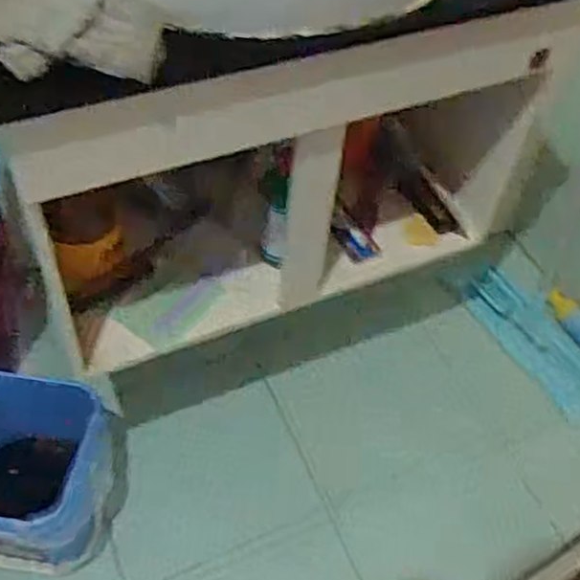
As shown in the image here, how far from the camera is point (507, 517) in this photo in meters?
1.135

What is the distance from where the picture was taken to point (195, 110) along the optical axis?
0.603 m

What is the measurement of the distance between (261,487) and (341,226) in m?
0.416

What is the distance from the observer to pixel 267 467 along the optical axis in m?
1.138

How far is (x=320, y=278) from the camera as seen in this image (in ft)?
3.186

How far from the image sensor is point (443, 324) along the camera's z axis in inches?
51.46

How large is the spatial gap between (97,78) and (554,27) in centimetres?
45.4

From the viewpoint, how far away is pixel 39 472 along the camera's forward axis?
43.28 inches

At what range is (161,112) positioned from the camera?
1.937 ft

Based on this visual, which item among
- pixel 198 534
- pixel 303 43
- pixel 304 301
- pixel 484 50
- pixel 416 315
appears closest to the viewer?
pixel 303 43

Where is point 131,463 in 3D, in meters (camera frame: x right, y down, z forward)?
(-0.227, 0.248, 1.100)

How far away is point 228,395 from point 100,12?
2.475ft

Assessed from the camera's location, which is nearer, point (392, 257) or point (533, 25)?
point (533, 25)

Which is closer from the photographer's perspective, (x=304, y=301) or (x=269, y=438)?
(x=304, y=301)

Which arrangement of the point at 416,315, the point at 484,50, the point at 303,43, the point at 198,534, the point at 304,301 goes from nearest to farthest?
the point at 303,43
the point at 484,50
the point at 304,301
the point at 198,534
the point at 416,315

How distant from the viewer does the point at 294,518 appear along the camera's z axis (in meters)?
1.116

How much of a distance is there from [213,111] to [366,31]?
143mm

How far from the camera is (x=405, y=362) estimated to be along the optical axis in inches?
49.50

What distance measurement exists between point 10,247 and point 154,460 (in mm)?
388

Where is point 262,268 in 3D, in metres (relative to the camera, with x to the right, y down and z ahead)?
(-0.035, -0.029, 0.962)

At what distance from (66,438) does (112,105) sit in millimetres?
699

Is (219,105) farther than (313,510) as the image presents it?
No

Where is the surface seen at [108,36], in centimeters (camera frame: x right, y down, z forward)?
(-13.4, -18.7, 54.0)
